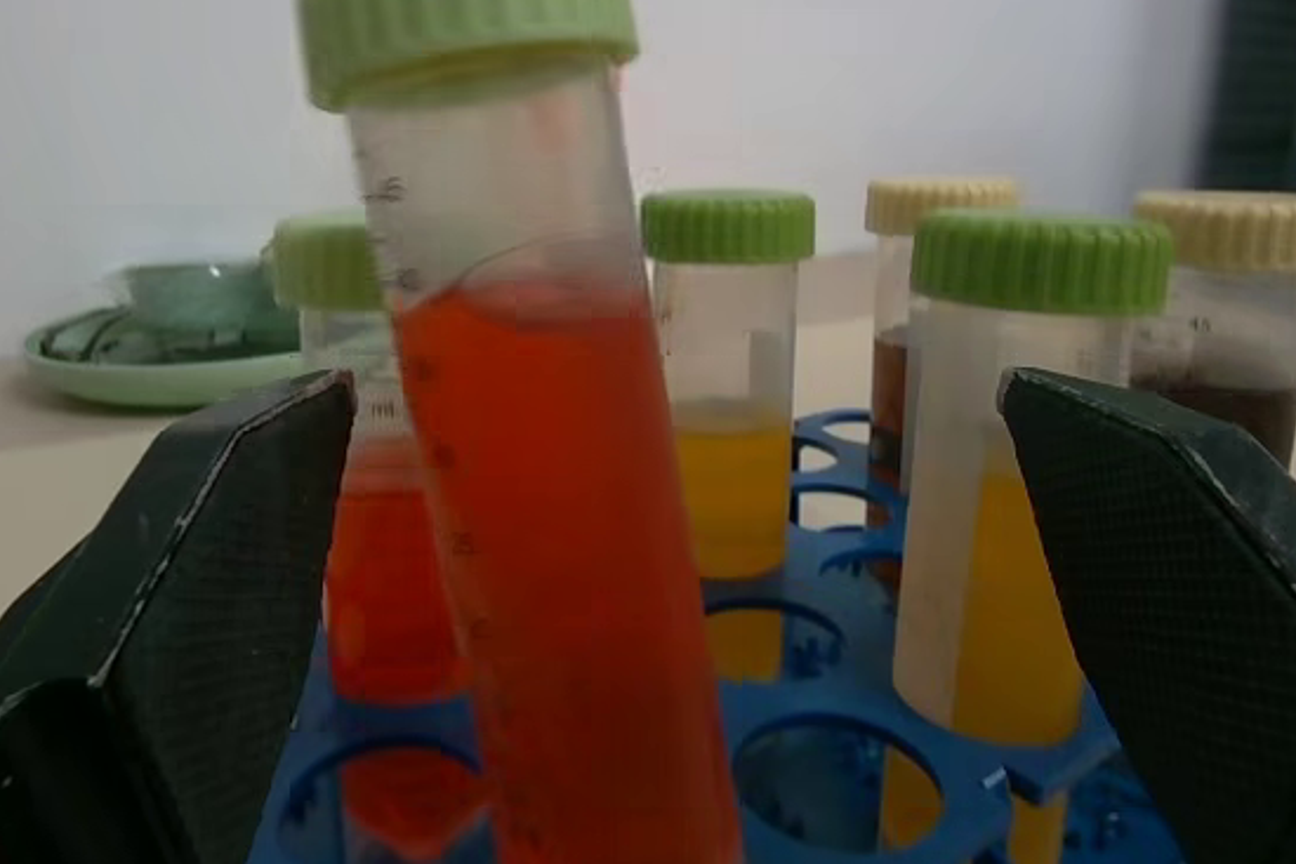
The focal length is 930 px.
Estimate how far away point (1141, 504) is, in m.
0.07
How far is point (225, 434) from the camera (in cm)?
7.2
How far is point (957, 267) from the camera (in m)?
0.13
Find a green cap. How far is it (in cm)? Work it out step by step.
Pixel: (1002, 260)
Edge pixels: (1037, 312), (1044, 215)
Span in pixels = √((1044 − 1037)² + (312 − 215)²) = 97 px
Real span ≈ 1.3 cm
Depth = focal length × real span ÷ span in pixels = 930 × 1.3 ÷ 97 = 12.5 cm
